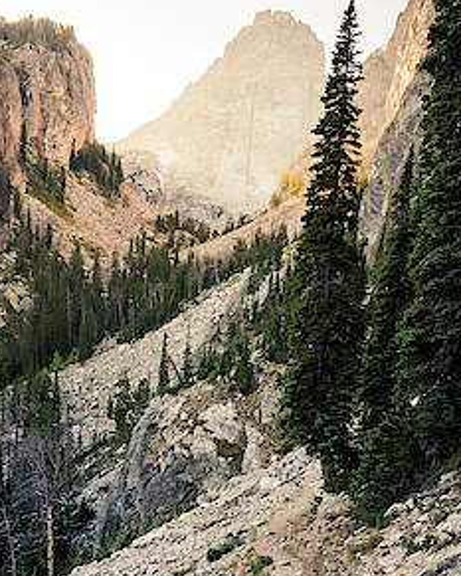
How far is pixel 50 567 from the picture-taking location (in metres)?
37.1

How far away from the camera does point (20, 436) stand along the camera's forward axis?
7541 centimetres

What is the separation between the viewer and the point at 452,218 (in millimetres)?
17871

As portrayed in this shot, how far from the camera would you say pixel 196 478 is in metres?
48.3

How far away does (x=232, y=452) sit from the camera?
161 feet

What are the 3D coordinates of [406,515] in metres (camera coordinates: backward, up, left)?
(-15.38, -6.12, -4.73)

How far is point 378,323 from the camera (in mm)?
22760

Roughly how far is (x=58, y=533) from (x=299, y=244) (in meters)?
45.4

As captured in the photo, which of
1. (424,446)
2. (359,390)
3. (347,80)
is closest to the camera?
(424,446)

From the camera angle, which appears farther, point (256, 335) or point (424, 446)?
point (256, 335)

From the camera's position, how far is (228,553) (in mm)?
20163

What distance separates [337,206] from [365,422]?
8.34m

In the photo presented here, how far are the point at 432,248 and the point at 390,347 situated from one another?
4.16m

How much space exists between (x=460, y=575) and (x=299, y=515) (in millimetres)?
10945

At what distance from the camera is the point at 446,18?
19.5 m

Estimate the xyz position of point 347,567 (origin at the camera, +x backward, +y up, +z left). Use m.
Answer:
(-14.80, -7.37, -3.12)

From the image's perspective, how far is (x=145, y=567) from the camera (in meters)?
24.5

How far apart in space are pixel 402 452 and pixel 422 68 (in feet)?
35.5

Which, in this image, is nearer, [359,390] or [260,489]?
[359,390]

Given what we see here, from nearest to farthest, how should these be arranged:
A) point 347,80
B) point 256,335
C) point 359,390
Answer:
point 359,390, point 347,80, point 256,335

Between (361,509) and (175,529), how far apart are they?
1454cm

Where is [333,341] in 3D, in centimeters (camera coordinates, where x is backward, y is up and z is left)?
(-2337, -224, -390)

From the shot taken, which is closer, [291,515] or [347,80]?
[291,515]
